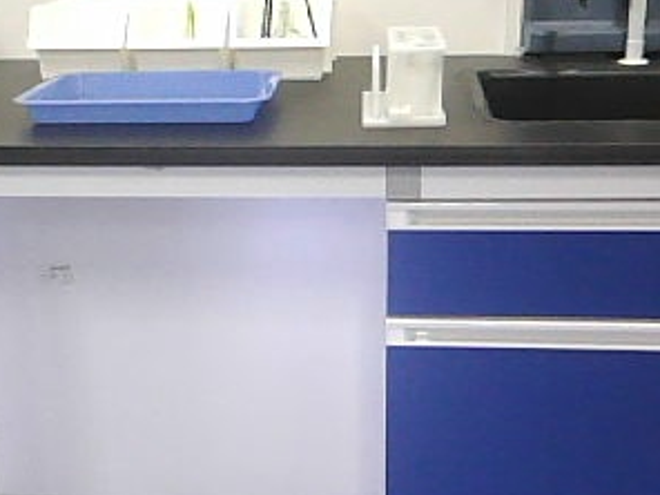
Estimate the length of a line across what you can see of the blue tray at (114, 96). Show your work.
True size ≈ 33.1 cm
Endpoints: (16, 98), (273, 95)
Size in the image = √((273 − 16)² + (98 − 95)²) = 257 px
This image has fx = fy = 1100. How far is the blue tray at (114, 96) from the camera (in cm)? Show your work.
Depth = focal length × true size / size in the image = 1100 × 33.1 / 257 = 141.7 cm
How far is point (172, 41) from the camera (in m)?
1.769
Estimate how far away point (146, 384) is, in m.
1.802
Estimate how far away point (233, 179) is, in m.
1.288
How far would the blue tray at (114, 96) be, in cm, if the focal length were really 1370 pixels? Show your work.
Depth = focal length × true size / size in the image = 1370 × 33.1 / 257 = 176.4 cm
